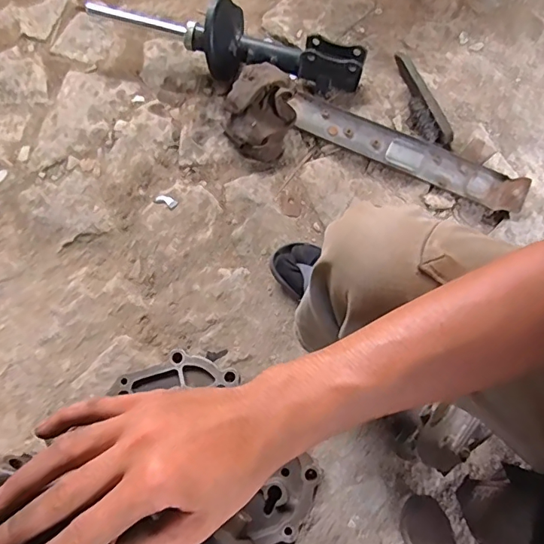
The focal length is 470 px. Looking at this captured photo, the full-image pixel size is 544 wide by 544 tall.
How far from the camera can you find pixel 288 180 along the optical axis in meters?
0.942

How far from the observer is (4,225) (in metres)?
0.960

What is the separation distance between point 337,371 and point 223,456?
0.271 feet

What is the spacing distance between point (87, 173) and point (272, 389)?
846 mm

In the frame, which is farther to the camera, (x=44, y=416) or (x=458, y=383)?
(x=44, y=416)

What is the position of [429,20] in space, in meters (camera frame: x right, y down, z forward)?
(0.365, -0.583, 1.106)

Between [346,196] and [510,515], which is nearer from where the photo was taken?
[510,515]

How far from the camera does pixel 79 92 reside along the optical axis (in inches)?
41.37

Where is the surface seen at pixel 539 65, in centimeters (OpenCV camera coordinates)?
(58.5, -45.1, 103.8)

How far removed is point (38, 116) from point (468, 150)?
914 millimetres

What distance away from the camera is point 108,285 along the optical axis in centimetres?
90.2

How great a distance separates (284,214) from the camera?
3.035 feet

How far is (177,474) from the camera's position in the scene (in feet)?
0.762

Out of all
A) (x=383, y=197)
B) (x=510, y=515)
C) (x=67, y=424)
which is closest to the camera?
(x=67, y=424)

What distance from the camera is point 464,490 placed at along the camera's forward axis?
61.5cm

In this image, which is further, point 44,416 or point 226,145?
point 226,145

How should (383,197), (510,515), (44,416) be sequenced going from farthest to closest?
(383,197), (44,416), (510,515)

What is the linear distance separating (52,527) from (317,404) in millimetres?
148

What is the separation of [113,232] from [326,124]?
1.563ft

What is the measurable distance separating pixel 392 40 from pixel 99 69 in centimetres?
67.3

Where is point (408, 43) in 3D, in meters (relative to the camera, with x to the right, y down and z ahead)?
(0.310, -0.520, 1.083)

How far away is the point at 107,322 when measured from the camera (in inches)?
34.51

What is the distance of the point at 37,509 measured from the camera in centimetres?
23.3
